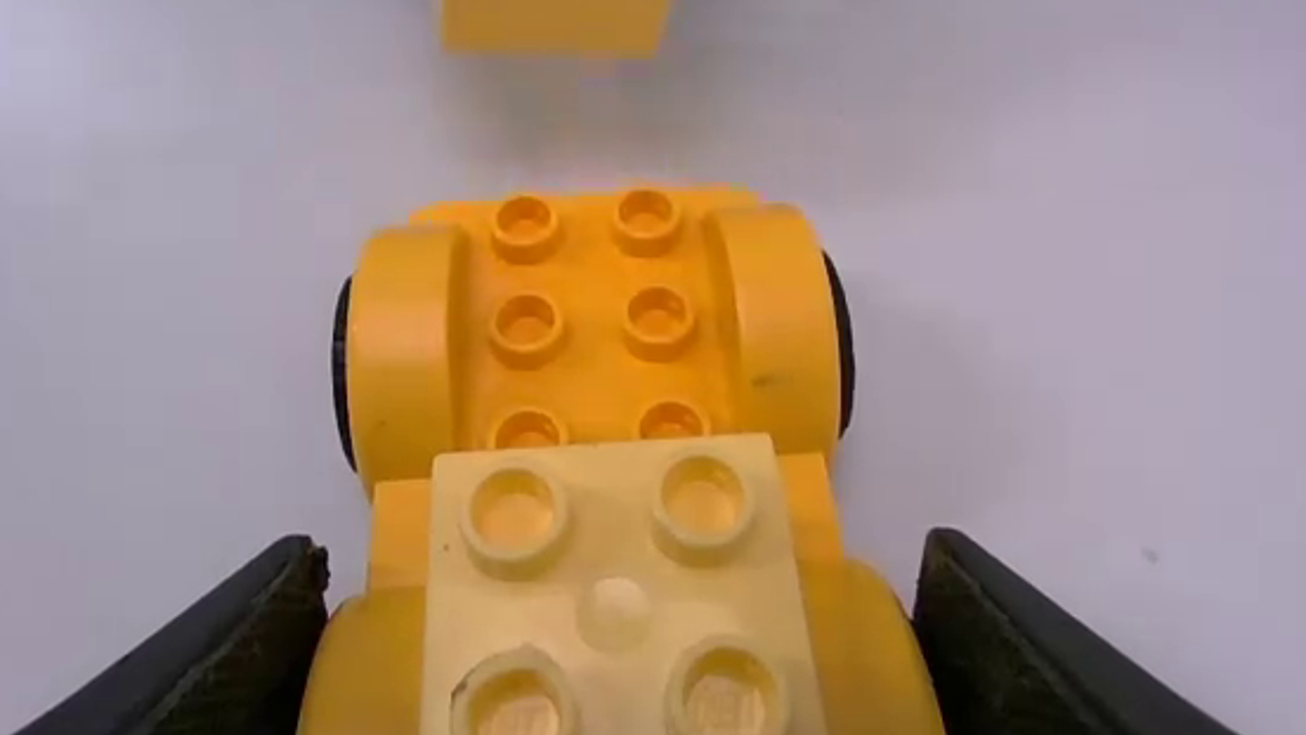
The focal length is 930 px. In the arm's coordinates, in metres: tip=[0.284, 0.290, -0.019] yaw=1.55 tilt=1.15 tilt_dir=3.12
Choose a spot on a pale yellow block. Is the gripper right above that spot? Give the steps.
Pale yellow block: pixel (612, 620)
Where the gripper would land: (625, 589)
Error right in the picture ≈ -0.001 m
Error up in the picture ≈ -0.009 m
Picture right, in the arm's axes = (cos(yaw), sin(yaw)) = (cos(1.55), sin(1.55)) = (0.021, 1.000)
Picture up, in the arm's axes = (-sin(yaw), cos(yaw)) = (-1.000, 0.021)
Move = error right × picture right + error up × picture up = -0.001 × (0.021, 1.000) + (-0.009) × (-1.000, 0.021) = (0.009, -0.001) m
Target = tip + move = (0.284, 0.290) + (0.009, -0.001) = (0.293, 0.289) m
Length of the move = √(0.009² + (-0.001)²) = 0.009 m
Lined up (within 0.02 m)? 0.009 < 0.02, so yes
